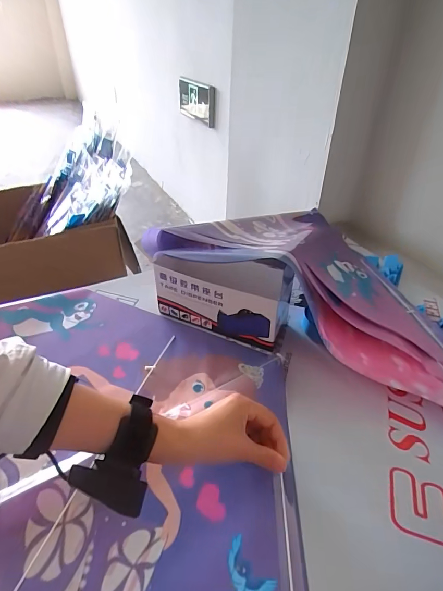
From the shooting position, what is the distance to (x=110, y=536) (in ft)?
1.14

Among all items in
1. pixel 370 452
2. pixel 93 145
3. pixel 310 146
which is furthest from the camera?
pixel 310 146

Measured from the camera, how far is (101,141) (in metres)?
1.12

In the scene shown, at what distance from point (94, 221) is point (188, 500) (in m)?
0.84

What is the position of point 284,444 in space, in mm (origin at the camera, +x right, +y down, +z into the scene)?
(68, 160, 379)

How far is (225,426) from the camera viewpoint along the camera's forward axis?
349mm

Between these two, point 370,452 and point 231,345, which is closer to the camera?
point 370,452

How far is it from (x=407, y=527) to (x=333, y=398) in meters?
0.17

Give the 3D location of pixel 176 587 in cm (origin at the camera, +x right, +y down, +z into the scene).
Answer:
(-4.1, 26.5, 32.0)

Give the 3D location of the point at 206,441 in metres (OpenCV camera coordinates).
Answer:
(-0.014, 0.141, 0.338)

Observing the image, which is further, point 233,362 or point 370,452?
point 233,362

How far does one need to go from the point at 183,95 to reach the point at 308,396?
1532 mm

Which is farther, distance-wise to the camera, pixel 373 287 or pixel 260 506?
pixel 373 287

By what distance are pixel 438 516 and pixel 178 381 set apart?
1.103 ft

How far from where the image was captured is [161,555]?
0.34 metres

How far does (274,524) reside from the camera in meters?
0.35

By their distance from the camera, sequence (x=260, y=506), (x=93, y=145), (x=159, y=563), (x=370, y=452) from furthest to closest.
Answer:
(x=93, y=145) → (x=370, y=452) → (x=260, y=506) → (x=159, y=563)

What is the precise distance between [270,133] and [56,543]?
4.740 ft

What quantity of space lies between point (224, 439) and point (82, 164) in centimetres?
106.0

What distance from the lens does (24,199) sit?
49.66 inches

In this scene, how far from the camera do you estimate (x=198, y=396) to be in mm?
481

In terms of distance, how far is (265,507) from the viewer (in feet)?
1.20

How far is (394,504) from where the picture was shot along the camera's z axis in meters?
0.38
